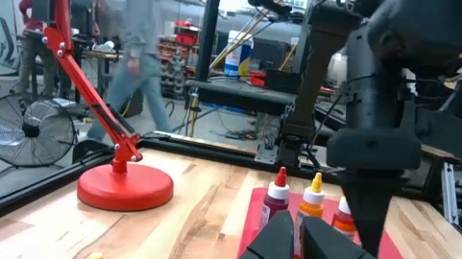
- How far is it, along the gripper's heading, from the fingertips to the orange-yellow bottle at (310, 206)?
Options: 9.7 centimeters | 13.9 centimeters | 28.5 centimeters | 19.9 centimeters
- 28.5 centimeters
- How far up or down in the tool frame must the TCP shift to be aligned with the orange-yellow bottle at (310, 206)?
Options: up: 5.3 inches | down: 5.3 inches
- down: 5.3 inches
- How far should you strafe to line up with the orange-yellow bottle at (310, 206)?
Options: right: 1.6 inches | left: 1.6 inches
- right: 1.6 inches
